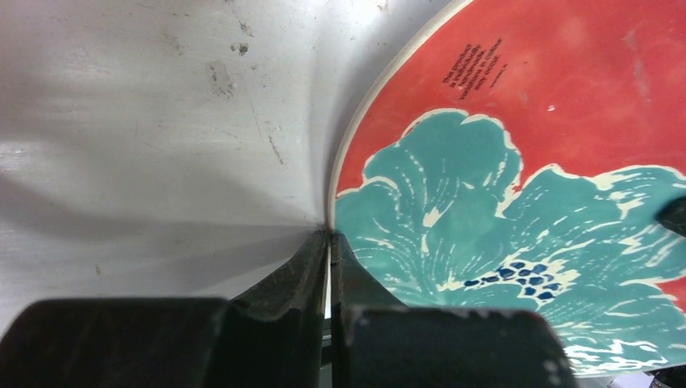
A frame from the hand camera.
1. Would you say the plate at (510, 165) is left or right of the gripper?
Right.
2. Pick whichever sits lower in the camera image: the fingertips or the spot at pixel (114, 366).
The spot at pixel (114, 366).
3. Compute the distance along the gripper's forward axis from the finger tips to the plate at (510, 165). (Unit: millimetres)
24 mm.
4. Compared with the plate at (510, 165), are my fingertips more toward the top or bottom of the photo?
Bottom.
